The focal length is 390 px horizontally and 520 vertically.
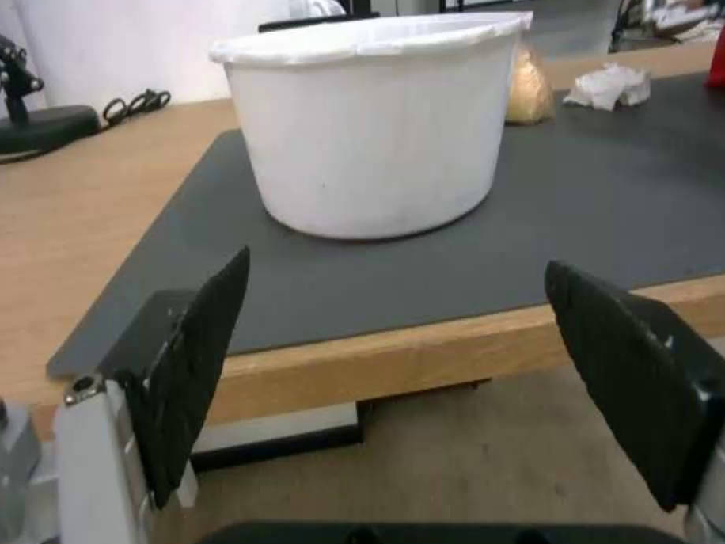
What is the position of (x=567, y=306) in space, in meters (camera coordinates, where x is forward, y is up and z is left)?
(0.112, -0.008, -0.060)

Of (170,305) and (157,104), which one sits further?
(157,104)

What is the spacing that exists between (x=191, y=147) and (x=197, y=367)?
0.450m

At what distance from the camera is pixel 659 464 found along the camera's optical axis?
80 mm

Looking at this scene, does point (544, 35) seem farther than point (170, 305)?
Yes

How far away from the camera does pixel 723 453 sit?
6.9 centimetres

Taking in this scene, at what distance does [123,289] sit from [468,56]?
0.225 metres

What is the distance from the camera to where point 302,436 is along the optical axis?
1.122 m

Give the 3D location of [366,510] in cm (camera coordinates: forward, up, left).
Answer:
(98.9, -46.0, -1.2)

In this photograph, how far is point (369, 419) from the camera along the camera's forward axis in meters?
1.195

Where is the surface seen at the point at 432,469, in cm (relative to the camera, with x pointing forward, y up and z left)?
(105.0, -40.6, -19.2)

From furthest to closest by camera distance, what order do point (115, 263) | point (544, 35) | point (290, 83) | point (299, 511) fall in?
point (544, 35) > point (299, 511) > point (115, 263) > point (290, 83)

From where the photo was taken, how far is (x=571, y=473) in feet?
3.325

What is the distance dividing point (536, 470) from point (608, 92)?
2.717 feet

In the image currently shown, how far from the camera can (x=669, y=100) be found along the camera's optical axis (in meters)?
0.459

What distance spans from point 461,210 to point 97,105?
776mm

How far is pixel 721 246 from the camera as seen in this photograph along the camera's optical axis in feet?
0.707

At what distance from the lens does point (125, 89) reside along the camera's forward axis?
0.733 meters

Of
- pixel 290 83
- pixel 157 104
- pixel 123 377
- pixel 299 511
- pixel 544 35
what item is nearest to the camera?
pixel 123 377

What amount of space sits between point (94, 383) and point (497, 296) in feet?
0.579

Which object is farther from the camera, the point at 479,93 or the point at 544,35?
the point at 544,35

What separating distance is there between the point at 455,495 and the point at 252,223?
0.905 m

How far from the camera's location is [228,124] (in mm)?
568
